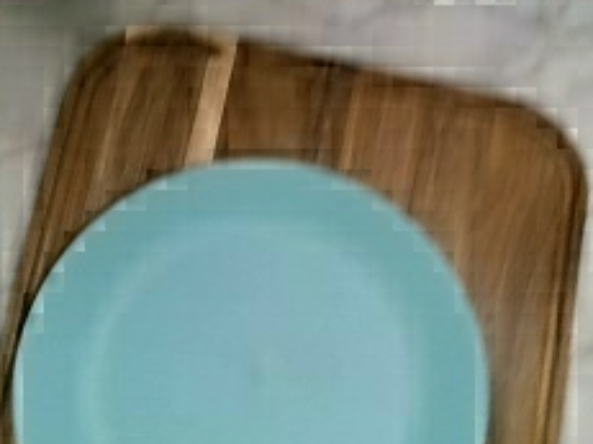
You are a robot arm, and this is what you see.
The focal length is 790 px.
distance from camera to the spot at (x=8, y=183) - 18.2 in
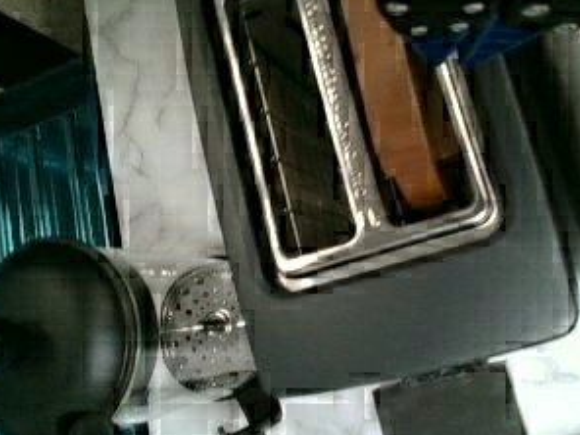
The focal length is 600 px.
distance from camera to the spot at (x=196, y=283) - 13.9 in
